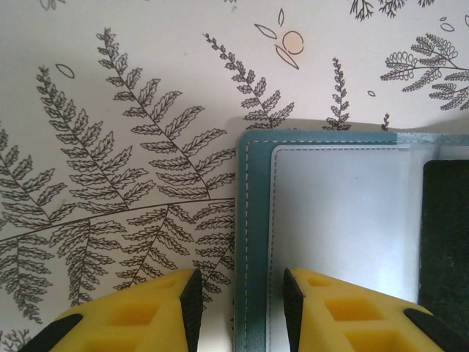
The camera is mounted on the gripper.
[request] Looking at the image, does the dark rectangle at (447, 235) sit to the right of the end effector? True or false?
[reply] true
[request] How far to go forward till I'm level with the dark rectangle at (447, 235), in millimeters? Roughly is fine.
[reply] 13 mm
